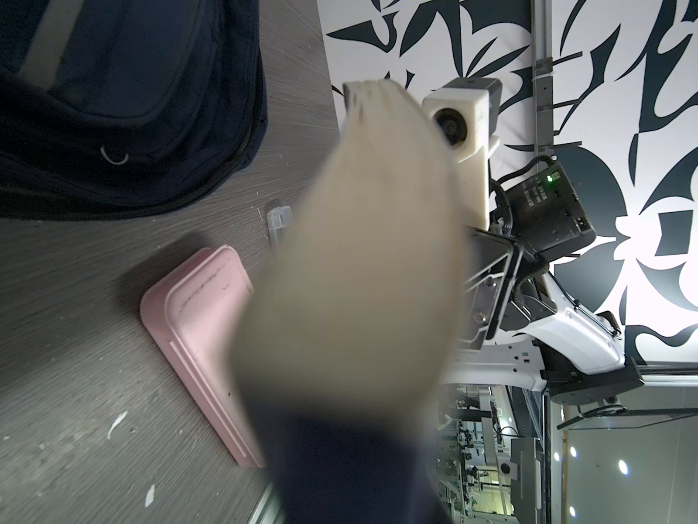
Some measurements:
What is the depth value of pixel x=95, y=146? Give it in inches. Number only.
6.2
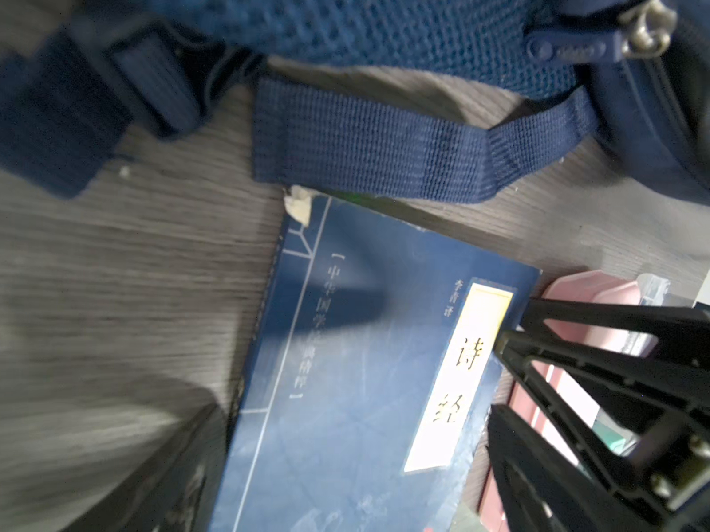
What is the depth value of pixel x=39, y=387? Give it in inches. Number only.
2.6
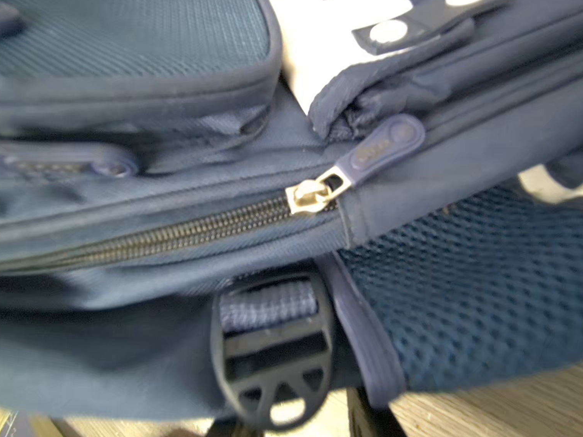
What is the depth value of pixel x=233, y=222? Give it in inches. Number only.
2.6
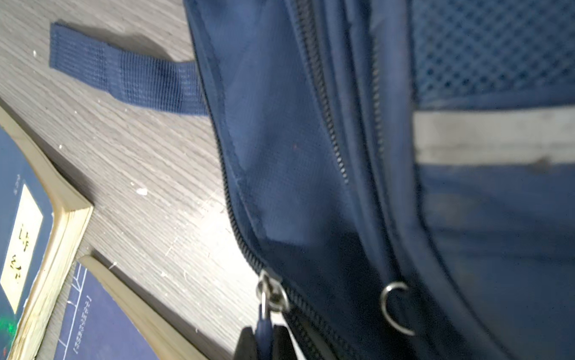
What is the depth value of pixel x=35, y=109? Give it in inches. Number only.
7.2
